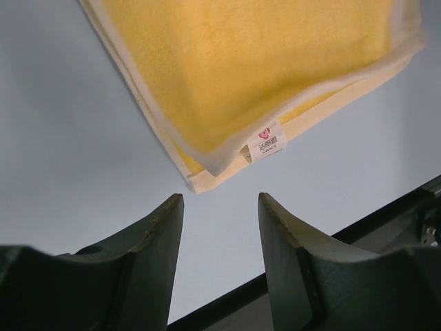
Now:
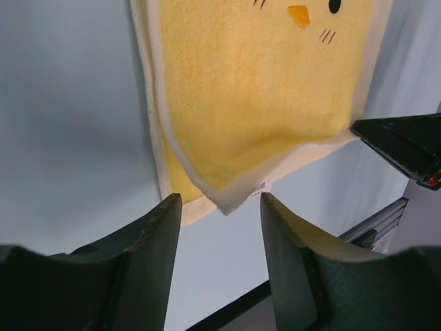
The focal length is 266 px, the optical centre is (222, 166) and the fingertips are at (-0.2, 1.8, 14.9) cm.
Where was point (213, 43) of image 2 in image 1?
[172, 20]
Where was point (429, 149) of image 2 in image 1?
out of view
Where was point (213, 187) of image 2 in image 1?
[203, 153]
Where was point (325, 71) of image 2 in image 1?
out of view
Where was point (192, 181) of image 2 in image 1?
[186, 152]
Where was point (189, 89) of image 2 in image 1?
[165, 70]
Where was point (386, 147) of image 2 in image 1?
out of view
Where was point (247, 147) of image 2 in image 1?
[248, 106]
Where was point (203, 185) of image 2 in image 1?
[195, 154]
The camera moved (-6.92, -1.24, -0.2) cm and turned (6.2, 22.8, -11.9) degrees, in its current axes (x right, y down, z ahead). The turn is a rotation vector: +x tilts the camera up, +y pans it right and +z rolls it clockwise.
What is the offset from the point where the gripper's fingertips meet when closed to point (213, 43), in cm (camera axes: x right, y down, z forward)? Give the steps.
Match in image 1: (172, 20)
Lens distortion: small
With the camera's turn undone = (172, 20) rotated by (-6.2, -22.8, 11.9) degrees = (88, 19)
Disparity in x = 88 − 213 = -125 px
Pixels from centre = 88 − 222 = -134 px
Depth = (focal length × move right − pixels from centre × move ahead) / disparity = (266 × (-6.92) − (-134) × (-0.2)) / (-125) = (-1840.72 − 26.8) / (-125) = -1867.52 / (-125) = 14.9 cm
Right of the camera = (x − centre x) × depth / focal length = (213 − 222) × 14.9 / 266 = -0.5 cm
Down from the camera = (y − centre y) × depth / focal length = (43 − 166) × 14.9 / 266 = -6.9 cm
Offset = (right, down, depth) − fingertips = (-0.5, -6.9, 14.9) − (-0.2, 1.8, 14.9) = (-0.3, -8.7, 0.0) cm
Would closing now pinch that exact spot? no
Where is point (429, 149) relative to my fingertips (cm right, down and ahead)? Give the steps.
Match in image 1: out of view, so can't triangulate
Depth ≈ 25.3 cm
Right of the camera ≈ 20.0 cm
Down from the camera ≈ -1.5 cm
Offset = (right, down, depth) − fingertips = (20.0, -1.5, 25.3) − (-0.2, 1.8, 14.9) = (20.2, -3.3, 10.4) cm
Would closing now pinch that exact spot? no
